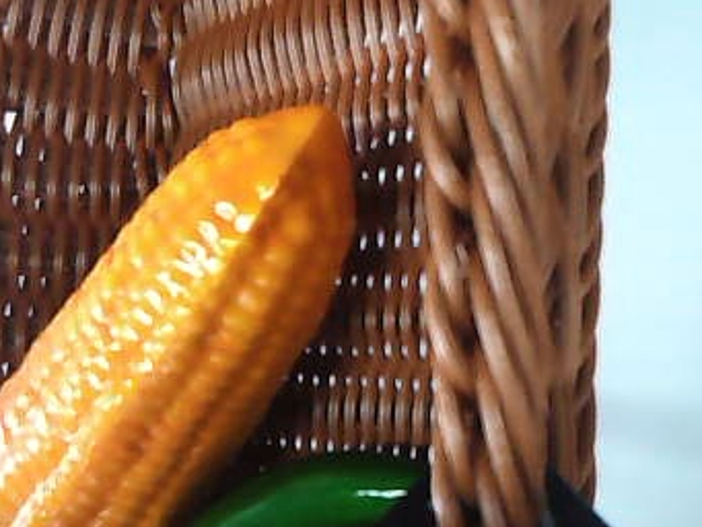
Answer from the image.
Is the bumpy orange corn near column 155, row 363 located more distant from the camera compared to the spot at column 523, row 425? yes
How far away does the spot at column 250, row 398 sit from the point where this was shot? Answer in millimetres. The camera is 185 millimetres from the spot at column 250, row 398.
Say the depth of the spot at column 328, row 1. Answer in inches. That's 8.5 inches.
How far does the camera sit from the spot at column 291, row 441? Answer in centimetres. Its depth is about 21.8 centimetres.
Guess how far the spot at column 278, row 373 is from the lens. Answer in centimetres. I'd estimate 18.7 centimetres.
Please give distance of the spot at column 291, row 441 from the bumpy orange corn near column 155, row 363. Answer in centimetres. Looks like 5.3 centimetres.
